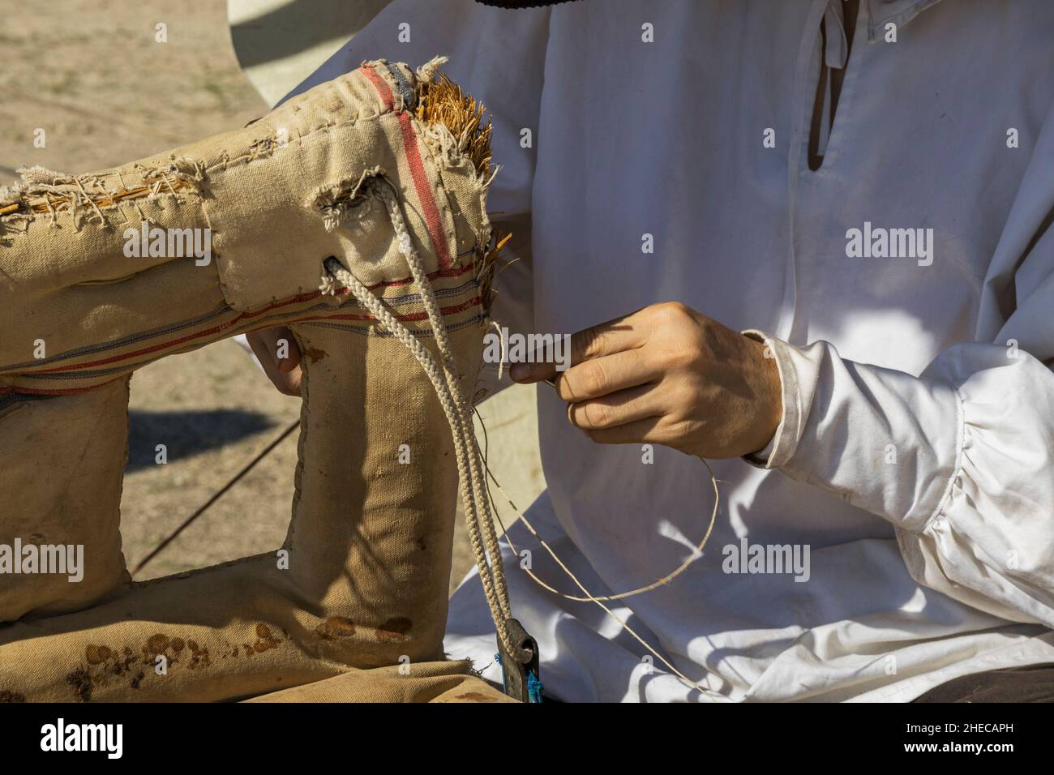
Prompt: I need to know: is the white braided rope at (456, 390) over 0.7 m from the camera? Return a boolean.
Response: true

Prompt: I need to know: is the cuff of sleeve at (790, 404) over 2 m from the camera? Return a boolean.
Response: false

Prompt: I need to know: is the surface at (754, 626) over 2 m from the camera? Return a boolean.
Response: false

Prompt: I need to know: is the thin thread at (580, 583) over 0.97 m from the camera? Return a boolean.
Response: true

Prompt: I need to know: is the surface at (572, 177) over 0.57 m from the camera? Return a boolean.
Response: true

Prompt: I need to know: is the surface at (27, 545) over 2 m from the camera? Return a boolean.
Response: false

